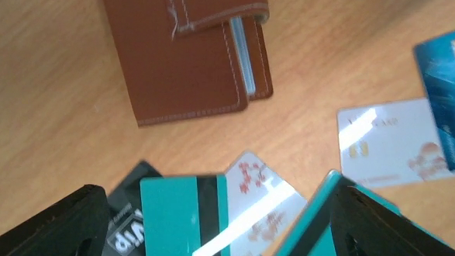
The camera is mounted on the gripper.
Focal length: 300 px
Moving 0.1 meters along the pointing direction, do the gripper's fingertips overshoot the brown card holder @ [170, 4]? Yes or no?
Yes.
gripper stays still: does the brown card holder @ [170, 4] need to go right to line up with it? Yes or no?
Yes.
